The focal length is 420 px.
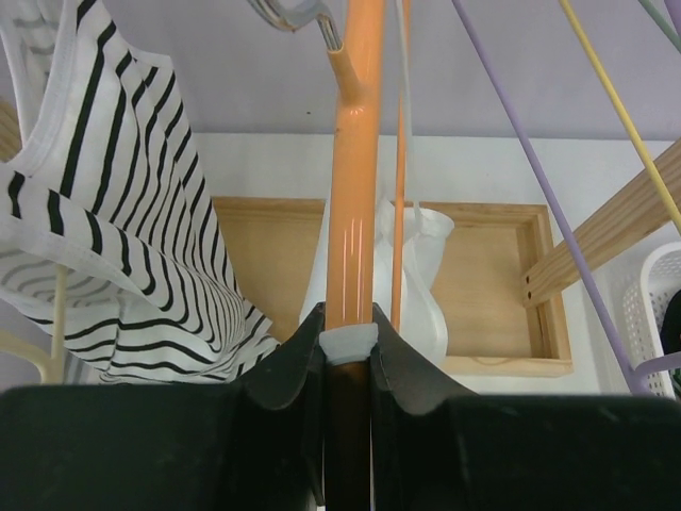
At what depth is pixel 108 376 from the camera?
29.7 cm

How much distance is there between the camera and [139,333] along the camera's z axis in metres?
0.274

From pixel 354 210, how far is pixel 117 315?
21.0 centimetres

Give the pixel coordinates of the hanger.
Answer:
(352, 192)

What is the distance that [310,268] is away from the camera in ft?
2.022

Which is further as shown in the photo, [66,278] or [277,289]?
[277,289]

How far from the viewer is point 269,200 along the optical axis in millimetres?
612

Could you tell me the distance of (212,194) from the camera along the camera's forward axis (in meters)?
0.675

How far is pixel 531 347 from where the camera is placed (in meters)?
0.565

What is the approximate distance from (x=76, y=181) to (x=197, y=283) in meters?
0.096

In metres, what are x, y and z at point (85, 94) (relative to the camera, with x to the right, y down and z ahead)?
(-0.166, -0.103, 0.262)

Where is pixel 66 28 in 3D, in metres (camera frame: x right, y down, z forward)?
(-0.176, -0.143, 0.258)

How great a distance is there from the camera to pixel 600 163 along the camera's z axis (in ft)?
2.251

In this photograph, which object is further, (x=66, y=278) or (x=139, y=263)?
(x=139, y=263)

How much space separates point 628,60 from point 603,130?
148mm

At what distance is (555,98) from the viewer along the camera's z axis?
0.636m

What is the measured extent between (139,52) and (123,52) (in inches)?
2.17

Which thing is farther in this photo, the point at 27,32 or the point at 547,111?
the point at 547,111
